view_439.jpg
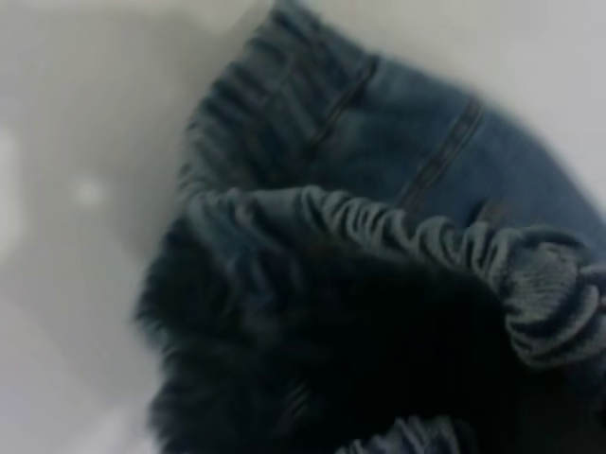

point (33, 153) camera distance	26.8 centimetres
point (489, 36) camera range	34.5 centimetres
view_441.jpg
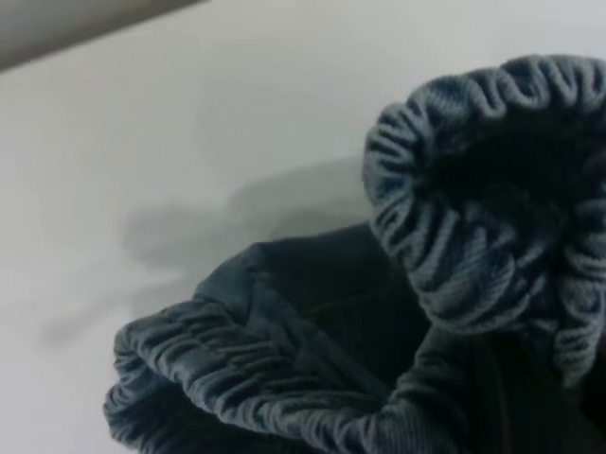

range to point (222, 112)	37.6 centimetres
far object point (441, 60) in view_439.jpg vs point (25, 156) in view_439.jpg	point (441, 60) in view_439.jpg
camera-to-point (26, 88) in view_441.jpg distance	36.8 centimetres
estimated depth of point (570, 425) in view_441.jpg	8.8 centimetres
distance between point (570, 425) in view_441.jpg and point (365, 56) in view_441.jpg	32.4 centimetres
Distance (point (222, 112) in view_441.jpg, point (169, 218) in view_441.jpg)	7.7 centimetres
